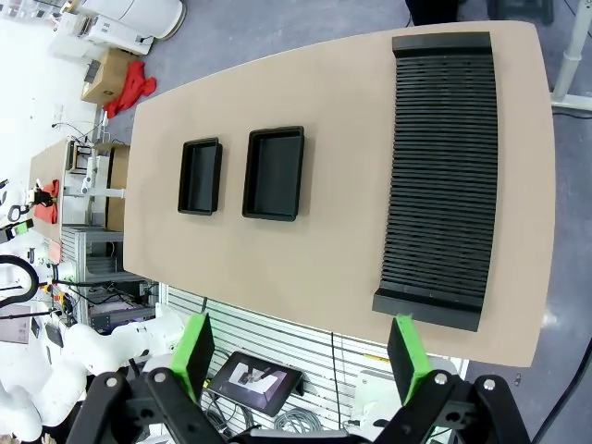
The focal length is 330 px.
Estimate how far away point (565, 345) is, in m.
0.998
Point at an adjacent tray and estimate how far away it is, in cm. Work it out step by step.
Location: (276, 150)
Edge pixels: (269, 219), (277, 129)
Apparent size = sqrt((277 - 269)^2 + (219 - 129)^2) = 90 px
Real size: about 19.1 cm
Distance from the camera = focal length * real size / apparent size = 330 * 19.1 / 90 = 70.0 cm
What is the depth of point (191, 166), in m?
0.849
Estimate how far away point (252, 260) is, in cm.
73.2
